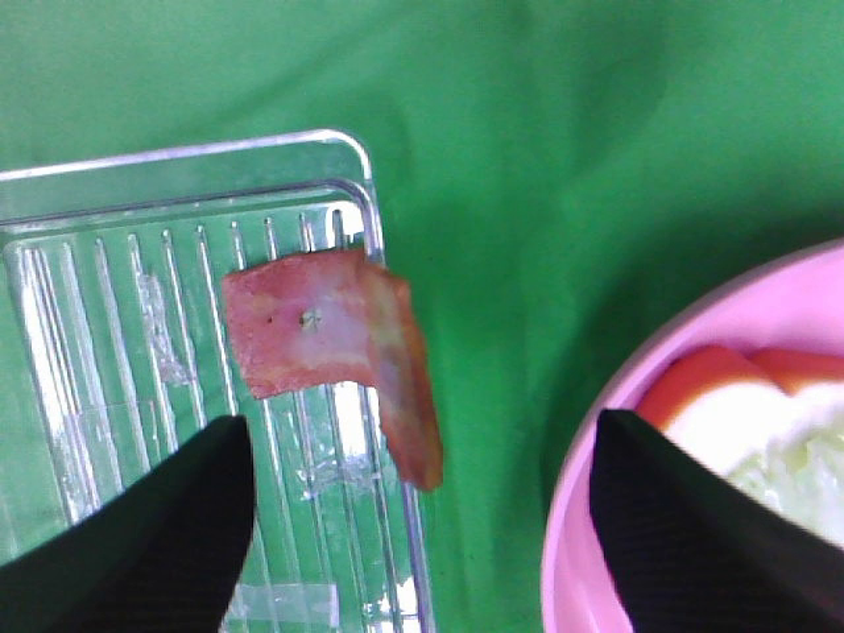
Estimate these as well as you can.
the pink plate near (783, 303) lateral position vs fingertips ... Right 106 millimeters.
forward reach from the fingertips to the pink plate ... 72 millimeters.
wrist cam up-down from the gripper's centerline to the pink plate ... Up 1 millimeter.
